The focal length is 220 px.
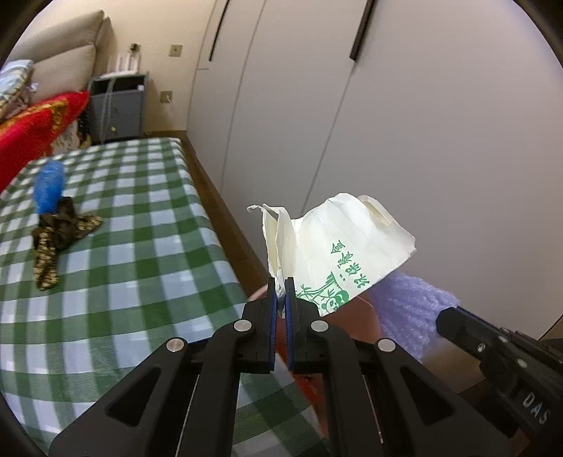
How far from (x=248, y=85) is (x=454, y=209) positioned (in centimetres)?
59.8

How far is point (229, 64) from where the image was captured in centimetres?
62.1

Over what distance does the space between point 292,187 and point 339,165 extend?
0.134 meters

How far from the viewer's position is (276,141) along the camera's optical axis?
0.461 meters

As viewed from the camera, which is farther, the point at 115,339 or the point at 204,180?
the point at 204,180

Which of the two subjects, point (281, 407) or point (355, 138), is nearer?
point (281, 407)

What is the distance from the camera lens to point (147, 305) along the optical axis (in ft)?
0.534

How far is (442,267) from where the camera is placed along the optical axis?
21.2cm

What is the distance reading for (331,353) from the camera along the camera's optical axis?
6.1 centimetres

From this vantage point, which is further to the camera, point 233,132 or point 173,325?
point 233,132

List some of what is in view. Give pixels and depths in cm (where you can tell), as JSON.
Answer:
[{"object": "dark crumpled wrapper", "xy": [56, 236]}, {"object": "cream paper bag", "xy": [338, 243]}, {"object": "pink bin", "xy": [355, 316]}, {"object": "blue wad", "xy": [49, 186]}, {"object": "checked table", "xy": [141, 246], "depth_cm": 21.2}, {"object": "foam net", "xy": [408, 302]}]

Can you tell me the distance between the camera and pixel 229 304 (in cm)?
19.1

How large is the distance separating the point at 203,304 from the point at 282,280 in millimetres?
118

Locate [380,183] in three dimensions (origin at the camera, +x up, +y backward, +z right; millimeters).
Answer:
(64, -274, 137)

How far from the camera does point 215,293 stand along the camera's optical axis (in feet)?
0.648

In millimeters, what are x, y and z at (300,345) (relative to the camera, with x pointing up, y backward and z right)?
(-41, -69, 7)

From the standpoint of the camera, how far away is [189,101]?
1.214 meters

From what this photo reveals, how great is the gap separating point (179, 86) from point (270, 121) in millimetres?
1165
